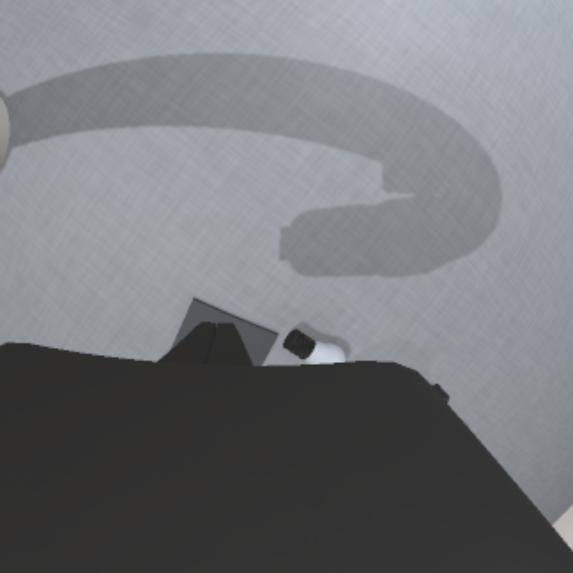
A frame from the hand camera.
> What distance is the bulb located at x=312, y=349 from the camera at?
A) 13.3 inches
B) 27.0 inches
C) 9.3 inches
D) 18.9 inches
C)
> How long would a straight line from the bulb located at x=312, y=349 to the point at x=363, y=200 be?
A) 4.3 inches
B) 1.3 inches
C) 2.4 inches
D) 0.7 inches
A)
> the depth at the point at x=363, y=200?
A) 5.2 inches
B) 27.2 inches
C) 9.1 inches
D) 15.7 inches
C)
